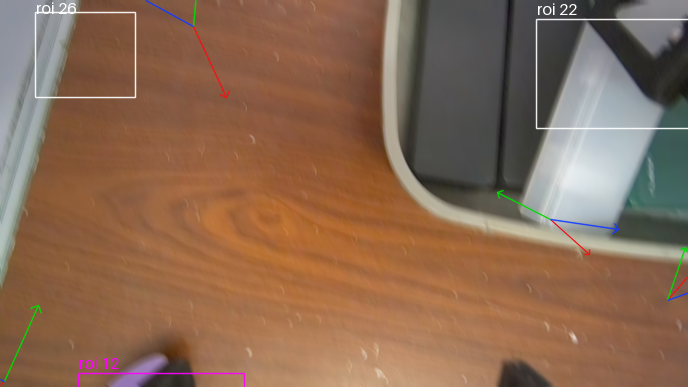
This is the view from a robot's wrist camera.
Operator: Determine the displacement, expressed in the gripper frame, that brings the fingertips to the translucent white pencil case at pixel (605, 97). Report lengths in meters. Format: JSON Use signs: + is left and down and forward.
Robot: {"left_m": -0.160, "down_m": -0.046, "forward_m": 0.129}
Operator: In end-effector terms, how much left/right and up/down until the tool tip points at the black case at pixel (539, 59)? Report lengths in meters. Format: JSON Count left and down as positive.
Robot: {"left_m": -0.162, "down_m": -0.058}
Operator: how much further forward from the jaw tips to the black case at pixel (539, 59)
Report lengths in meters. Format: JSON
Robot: {"estimate_m": 0.210}
